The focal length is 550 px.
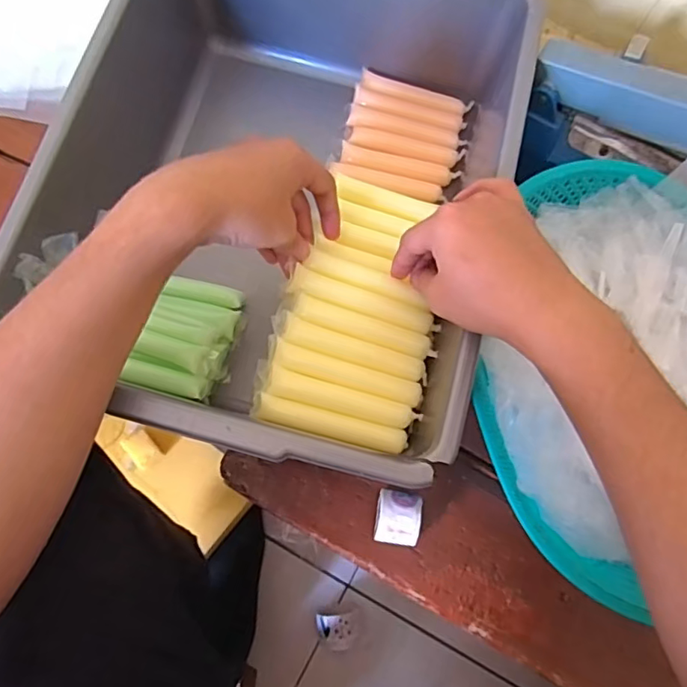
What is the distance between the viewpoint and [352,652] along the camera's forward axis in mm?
662

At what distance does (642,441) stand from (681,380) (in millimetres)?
177

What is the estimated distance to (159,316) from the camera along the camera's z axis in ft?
1.273

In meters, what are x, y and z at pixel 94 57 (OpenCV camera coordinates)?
(-0.174, -0.200, 0.383)

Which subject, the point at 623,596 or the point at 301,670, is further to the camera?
the point at 301,670

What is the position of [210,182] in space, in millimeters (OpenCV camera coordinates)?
(-68, -83, 283)

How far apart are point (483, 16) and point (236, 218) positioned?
294 mm

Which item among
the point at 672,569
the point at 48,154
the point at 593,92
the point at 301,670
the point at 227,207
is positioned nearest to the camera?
the point at 672,569

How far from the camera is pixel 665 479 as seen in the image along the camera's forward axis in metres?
0.246

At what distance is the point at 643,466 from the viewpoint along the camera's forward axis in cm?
25.0

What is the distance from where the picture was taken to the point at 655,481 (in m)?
0.247

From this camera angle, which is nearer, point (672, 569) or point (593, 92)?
point (672, 569)

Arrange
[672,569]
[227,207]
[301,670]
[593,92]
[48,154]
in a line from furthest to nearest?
[301,670], [593,92], [48,154], [227,207], [672,569]

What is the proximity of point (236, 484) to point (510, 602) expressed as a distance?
230mm

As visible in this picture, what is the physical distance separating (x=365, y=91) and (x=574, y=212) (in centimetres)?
22.7

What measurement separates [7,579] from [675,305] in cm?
44.6

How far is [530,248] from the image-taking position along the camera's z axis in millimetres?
302

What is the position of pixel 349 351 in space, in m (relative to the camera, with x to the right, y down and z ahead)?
(0.004, 0.005, 0.384)

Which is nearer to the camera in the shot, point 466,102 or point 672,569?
point 672,569

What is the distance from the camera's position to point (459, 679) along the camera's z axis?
26.71 inches

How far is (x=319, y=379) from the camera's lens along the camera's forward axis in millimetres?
377

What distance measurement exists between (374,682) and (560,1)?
2.473 feet

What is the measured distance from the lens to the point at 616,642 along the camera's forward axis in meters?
0.415
